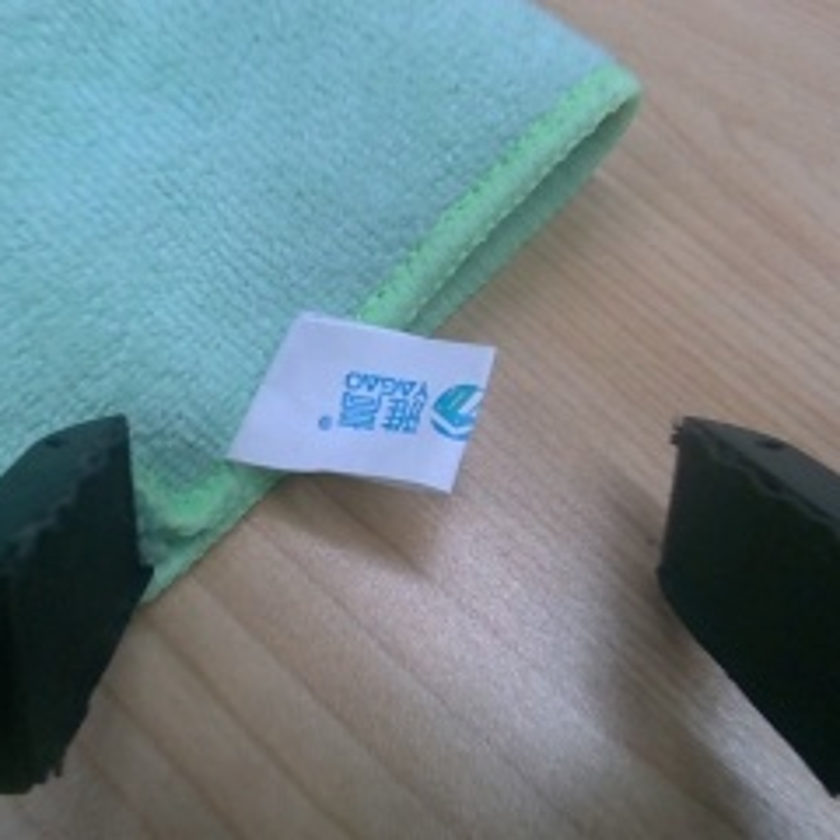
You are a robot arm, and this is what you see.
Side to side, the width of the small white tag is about two centimetres.
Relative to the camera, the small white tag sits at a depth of nine centimetres.
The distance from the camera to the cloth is ten centimetres.
